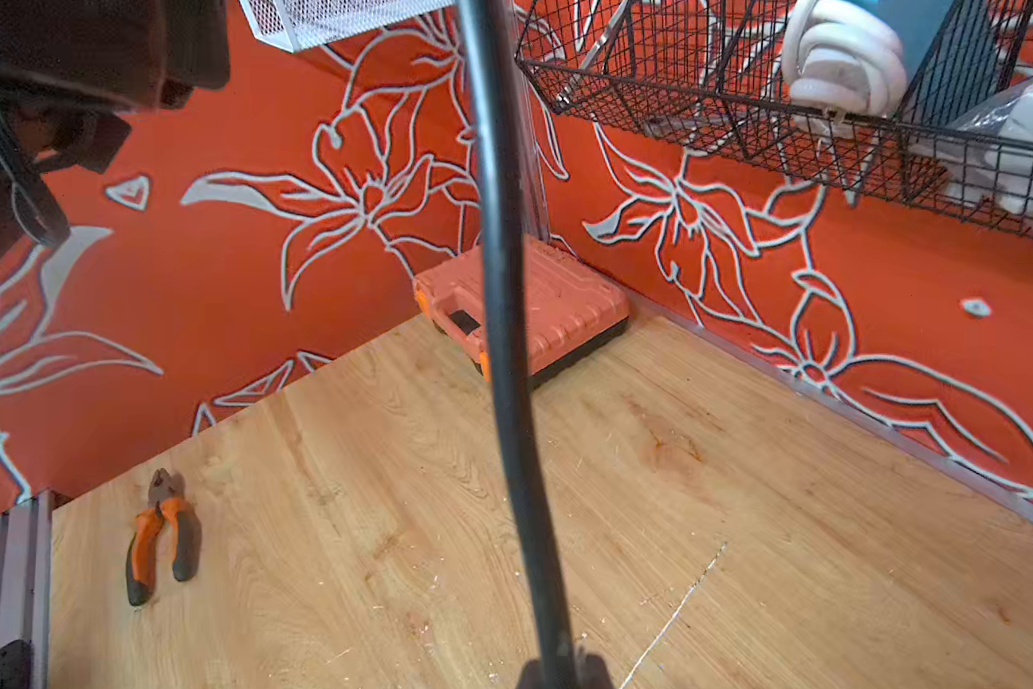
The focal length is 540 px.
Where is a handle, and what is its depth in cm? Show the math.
Location: (143, 545)
Edges: (136, 605), (148, 508)
Span in pixels = √((148 − 136)² + (605 − 508)²) = 98 px
Physical span ≈ 9.8 cm
Distance from the camera = focal length × physical span ÷ span in pixels = 540 × 9.8 ÷ 98 = 54.0 cm
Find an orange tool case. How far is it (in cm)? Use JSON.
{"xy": [579, 305], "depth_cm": 65.1}
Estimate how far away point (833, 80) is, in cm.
24.7
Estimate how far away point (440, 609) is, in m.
0.458
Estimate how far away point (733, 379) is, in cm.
60.2
